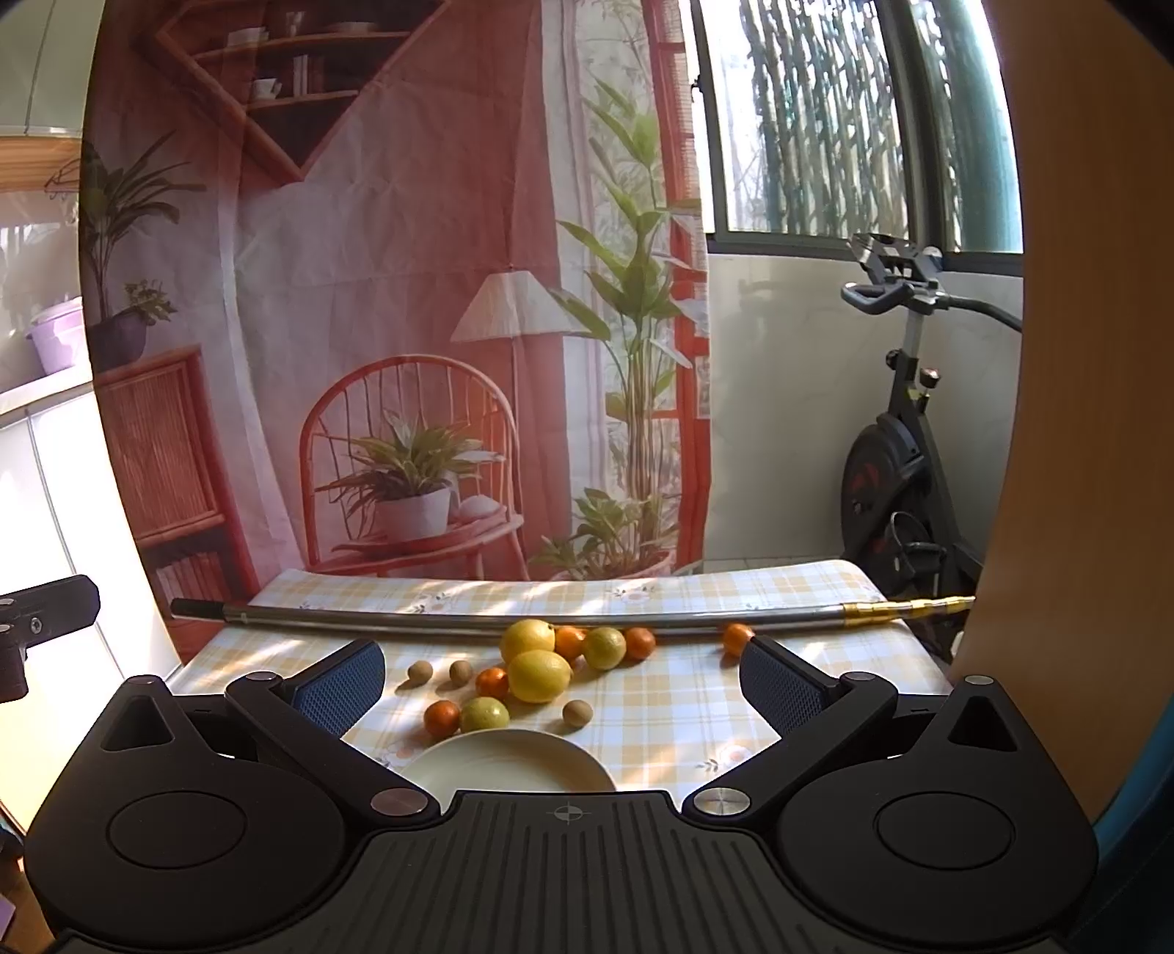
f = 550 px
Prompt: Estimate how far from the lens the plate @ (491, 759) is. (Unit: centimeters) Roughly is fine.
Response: I'd estimate 46 centimeters.

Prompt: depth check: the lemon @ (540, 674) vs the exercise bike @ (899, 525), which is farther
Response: I think the exercise bike.

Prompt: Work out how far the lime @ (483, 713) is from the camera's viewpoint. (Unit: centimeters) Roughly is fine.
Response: Maybe 48 centimeters.

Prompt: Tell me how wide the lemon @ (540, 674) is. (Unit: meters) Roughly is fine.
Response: Something like 0.06 meters.

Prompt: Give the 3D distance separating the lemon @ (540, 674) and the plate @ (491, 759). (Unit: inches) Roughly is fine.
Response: Approximately 4 inches.

